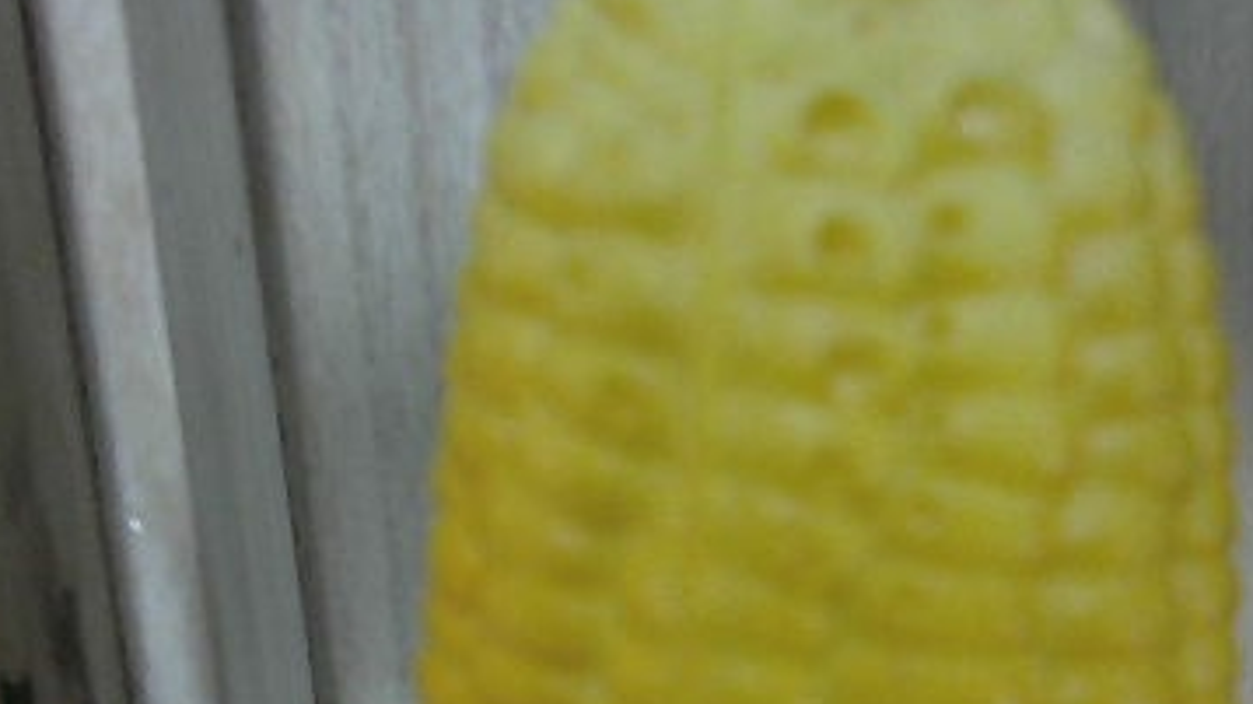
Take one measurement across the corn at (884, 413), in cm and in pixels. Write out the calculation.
Physical size: about 5.0 cm
Opposite edges: (446, 413), (1226, 413)
Size in the image = 1226 - 446 = 780 px
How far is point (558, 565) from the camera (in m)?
0.097
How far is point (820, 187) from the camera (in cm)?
9.2
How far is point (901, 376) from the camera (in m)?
0.093
